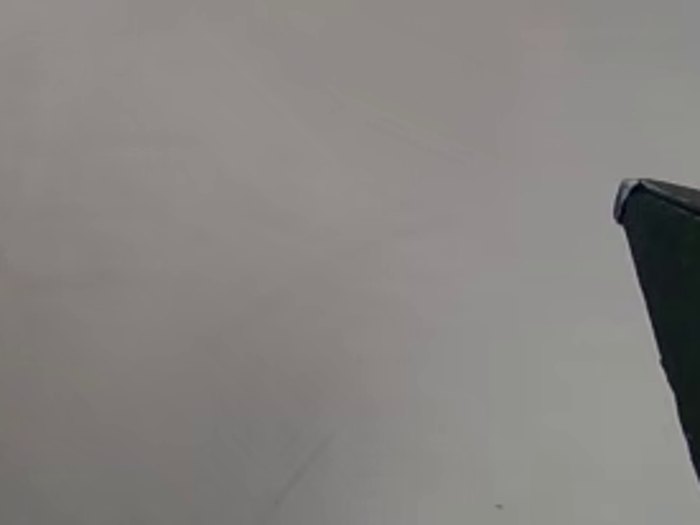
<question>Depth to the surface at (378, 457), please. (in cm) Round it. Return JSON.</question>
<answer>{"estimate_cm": 20}</answer>
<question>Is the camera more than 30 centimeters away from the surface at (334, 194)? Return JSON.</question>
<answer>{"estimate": false}</answer>
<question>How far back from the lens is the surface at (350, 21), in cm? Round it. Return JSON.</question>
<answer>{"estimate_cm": 25}</answer>
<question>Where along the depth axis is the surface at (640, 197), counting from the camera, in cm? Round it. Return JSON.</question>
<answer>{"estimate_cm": 10}</answer>
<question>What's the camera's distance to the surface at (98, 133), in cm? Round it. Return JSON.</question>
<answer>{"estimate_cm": 23}</answer>
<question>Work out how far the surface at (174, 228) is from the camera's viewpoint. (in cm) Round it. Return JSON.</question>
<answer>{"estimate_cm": 22}</answer>
